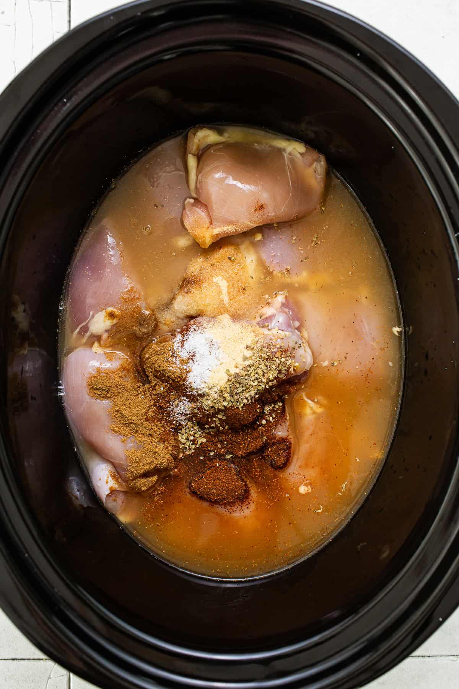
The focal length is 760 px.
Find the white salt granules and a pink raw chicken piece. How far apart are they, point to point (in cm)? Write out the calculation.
White salt granules: at (198, 356), depth ≈ 40.5 cm
Pink raw chicken piece: at (249, 186), depth ≈ 42.7 cm
Offset in the image plane ≈ 9.9 cm
Depth offset = 42.7 - 40.5 = 2.2 cm
Total distance = sqrt(offset in the image plane^2 + depth offset^2) = sqrt(9.9^2 + 2.2^2) = 10.1 cm
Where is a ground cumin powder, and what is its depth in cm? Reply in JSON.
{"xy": [135, 424], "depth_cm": 41.9}
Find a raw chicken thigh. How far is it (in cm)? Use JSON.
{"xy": [95, 420], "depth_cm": 42.5}
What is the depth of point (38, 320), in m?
0.421
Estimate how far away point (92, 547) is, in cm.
41.7
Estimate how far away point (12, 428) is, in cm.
39.0
